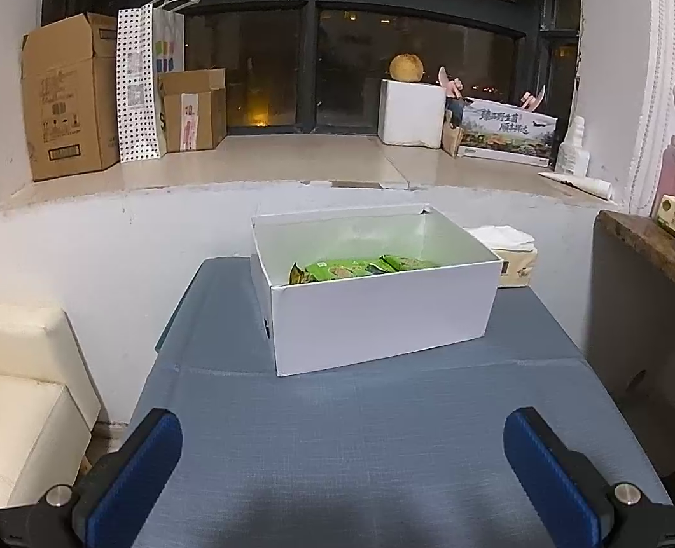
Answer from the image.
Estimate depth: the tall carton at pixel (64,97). 0.678 metres
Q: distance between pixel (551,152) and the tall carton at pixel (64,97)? 1.290 metres
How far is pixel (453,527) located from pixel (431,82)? 1.170 metres
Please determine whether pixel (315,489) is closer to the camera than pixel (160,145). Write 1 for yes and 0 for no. 1
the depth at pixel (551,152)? 0.979 metres
